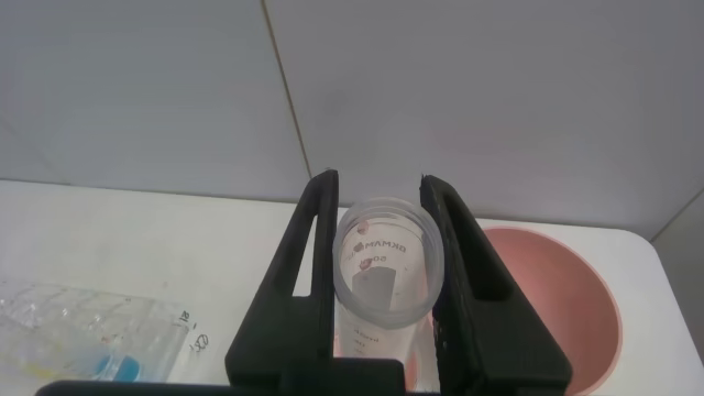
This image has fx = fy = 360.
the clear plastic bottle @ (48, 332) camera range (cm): 37
